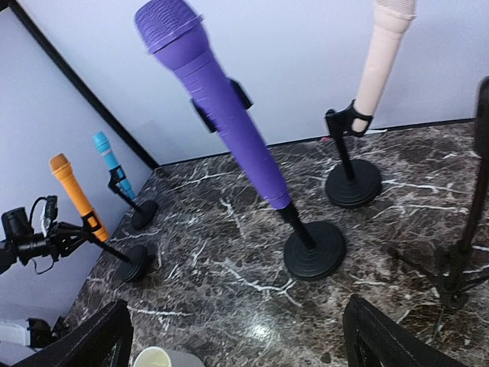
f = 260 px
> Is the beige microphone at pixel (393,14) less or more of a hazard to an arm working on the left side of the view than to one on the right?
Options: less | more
less
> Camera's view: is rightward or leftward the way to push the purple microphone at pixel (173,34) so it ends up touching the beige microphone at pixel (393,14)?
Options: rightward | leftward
rightward
